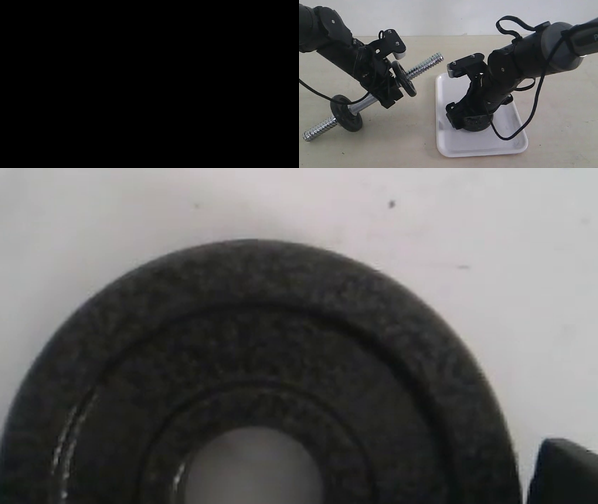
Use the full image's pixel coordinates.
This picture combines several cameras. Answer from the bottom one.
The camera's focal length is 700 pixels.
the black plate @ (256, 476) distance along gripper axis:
1.1 cm.
